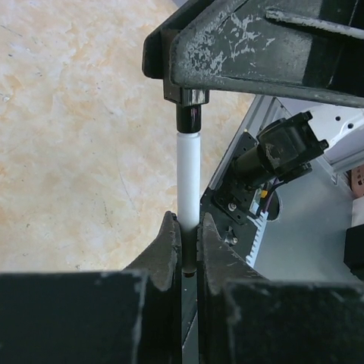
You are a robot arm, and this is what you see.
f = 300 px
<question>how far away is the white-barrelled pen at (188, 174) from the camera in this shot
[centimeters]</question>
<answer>11.2 centimeters</answer>
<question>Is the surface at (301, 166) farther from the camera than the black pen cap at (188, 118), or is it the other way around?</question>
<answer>the surface at (301, 166)</answer>
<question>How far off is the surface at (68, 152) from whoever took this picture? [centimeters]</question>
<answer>35.2 centimeters</answer>
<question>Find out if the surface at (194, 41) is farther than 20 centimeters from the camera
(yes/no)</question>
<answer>no</answer>
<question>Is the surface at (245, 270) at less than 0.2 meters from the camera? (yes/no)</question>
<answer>yes</answer>
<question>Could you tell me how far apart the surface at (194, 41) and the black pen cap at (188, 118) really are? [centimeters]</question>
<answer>2.5 centimeters</answer>
